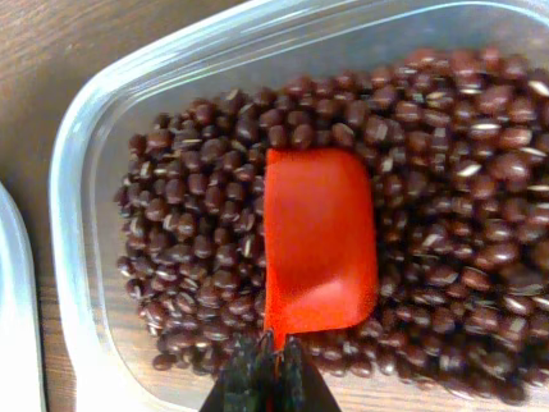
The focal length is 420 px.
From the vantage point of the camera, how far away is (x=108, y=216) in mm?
146

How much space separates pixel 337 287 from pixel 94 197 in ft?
0.292

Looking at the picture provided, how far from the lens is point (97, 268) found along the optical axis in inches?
5.58

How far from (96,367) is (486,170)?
5.15 inches

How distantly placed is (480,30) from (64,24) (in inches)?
9.64

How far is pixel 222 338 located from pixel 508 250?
0.087 m

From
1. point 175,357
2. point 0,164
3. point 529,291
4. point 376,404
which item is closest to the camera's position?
point 529,291

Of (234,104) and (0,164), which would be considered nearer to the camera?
(234,104)

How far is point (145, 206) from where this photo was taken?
0.145m

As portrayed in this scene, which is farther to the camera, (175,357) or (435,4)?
(175,357)

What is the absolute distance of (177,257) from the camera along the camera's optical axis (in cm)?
13.8

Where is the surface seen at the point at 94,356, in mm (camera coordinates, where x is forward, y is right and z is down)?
(134, -59, 49)

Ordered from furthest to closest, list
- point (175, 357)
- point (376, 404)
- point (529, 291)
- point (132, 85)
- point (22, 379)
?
1. point (22, 379)
2. point (376, 404)
3. point (175, 357)
4. point (132, 85)
5. point (529, 291)

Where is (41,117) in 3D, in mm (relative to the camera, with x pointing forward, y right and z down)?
(264, -148, -57)

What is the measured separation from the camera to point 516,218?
10.1 cm

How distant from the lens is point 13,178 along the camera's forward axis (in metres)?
0.280

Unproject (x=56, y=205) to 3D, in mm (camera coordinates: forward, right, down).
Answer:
(137, -72, 0)

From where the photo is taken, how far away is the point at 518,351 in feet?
0.335

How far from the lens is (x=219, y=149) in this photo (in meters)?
0.133

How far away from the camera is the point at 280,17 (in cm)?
9.9

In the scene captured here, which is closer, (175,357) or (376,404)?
(175,357)

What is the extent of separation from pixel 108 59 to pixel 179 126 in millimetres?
125

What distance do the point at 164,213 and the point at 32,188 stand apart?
0.580ft
